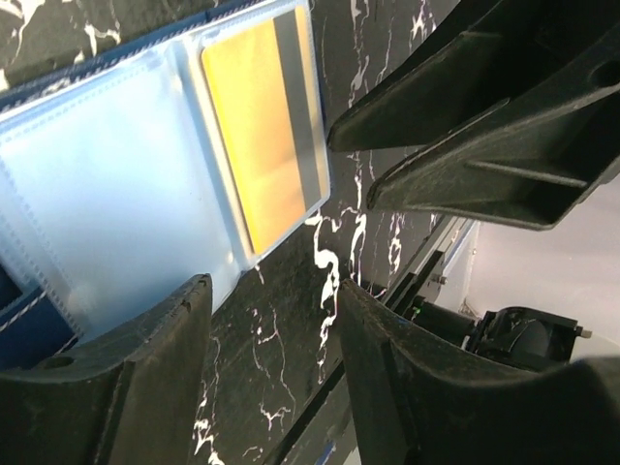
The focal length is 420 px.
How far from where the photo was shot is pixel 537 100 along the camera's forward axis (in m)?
0.144

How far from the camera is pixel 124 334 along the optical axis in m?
0.089

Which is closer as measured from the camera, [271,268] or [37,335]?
[37,335]

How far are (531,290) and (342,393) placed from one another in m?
0.453

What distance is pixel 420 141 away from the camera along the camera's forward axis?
19.0 cm

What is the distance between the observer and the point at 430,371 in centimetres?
7.0

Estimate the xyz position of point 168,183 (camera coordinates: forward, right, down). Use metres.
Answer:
(0.126, -0.044, -0.015)

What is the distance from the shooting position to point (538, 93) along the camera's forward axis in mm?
144

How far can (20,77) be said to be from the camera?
0.313 ft

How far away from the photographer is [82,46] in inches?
4.15

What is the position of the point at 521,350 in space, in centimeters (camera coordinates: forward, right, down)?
(36.6, 17.9, 10.0)

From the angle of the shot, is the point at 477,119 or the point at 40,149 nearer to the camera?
the point at 40,149

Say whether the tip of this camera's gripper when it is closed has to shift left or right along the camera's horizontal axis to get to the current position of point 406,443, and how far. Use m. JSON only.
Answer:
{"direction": "right", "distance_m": 0.030}

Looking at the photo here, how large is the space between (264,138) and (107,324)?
0.087m

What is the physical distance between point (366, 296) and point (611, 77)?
10.4 centimetres

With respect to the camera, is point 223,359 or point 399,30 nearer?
point 223,359

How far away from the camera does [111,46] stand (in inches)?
4.42

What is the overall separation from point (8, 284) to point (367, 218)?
0.762 ft

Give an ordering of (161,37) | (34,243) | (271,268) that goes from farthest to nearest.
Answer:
(271,268)
(161,37)
(34,243)

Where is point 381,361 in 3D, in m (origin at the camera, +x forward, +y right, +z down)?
(0.088, 0.015, 0.027)

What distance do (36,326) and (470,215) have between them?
155 millimetres

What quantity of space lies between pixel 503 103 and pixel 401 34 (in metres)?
0.138

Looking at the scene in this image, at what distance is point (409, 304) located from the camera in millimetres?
435

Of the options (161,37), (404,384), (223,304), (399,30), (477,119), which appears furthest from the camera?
(399,30)

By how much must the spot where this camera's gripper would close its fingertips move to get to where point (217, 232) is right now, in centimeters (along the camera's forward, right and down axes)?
(0.4, -2.1, -1.9)

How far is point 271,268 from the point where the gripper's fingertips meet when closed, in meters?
0.064

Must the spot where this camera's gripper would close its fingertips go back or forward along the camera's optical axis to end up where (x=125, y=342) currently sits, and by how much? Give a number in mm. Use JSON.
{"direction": "back", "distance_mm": 64}
